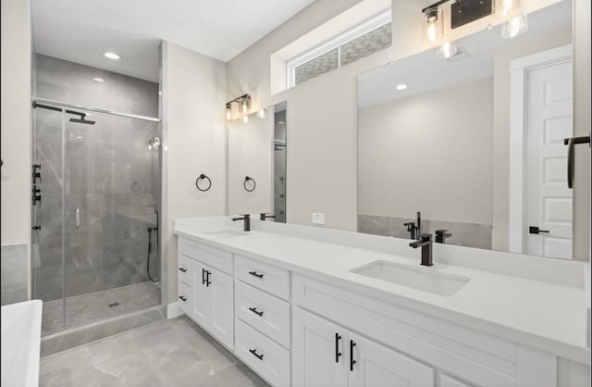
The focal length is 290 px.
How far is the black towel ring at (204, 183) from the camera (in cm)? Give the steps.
Endpoints: (203, 173), (203, 192)
Physical size ≈ 19.3 cm
Apparent size = 192 - 173 = 19 px
Depth = focal length · physical size / apparent size = 290 · 19.3 / 19 = 294.6 cm
